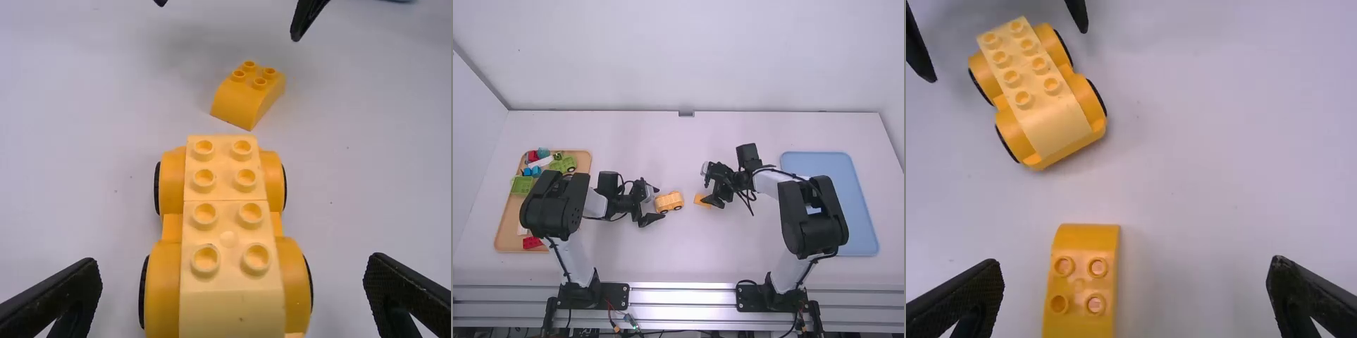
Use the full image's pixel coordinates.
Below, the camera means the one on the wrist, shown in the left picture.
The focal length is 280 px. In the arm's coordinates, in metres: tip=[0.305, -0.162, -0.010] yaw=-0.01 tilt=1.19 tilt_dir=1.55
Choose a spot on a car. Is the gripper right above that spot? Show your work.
Car: pixel (224, 235)
Where the gripper would land: (233, 271)
Gap right in the picture ≈ -0.003 m
Gap up in the picture ≈ 0.008 m
Picture right, in the arm's axes = (cos(yaw), sin(yaw)) = (cos(-0.01), sin(-0.01)) = (1.000, -0.010)
Picture up, in the arm's axes = (-sin(yaw), cos(yaw)) = (0.010, 1.000)
Move = gap right · picture right + gap up · picture up = -0.003 · (1.000, -0.010) + 0.008 · (0.010, 1.000) = (-0.003, 0.008) m
New position = tip + move = (0.305, -0.162) + (-0.003, 0.008) = (0.302, -0.154) m
Length of the move = √((-0.003)² + 0.008²) = 0.009 m
Lined up (within 0.02 m)? 0.009 < 0.02, so yes
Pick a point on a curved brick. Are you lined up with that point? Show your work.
Curved brick: pixel (248, 95)
Where the gripper would land: (233, 271)
Gap right in the picture ≈ 0.011 m
Gap up in the picture ≈ 0.119 m
Picture right, in the arm's axes = (cos(yaw), sin(yaw)) = (cos(-0.01), sin(-0.01)) = (1.000, -0.010)
Picture up, in the arm's axes = (-sin(yaw), cos(yaw)) = (0.010, 1.000)
Move = gap right · picture right + gap up · picture up = 0.011 · (1.000, -0.010) + 0.119 · (0.010, 1.000) = (0.012, 0.119) m
New position = tip + move = (0.305, -0.162) + (0.012, 0.119) = (0.317, -0.043) m
Length of the move = √(0.012² + 0.119²) = 0.120 m
Lined up (within 0.02 m)? 0.120 ≥ 0.02, so no
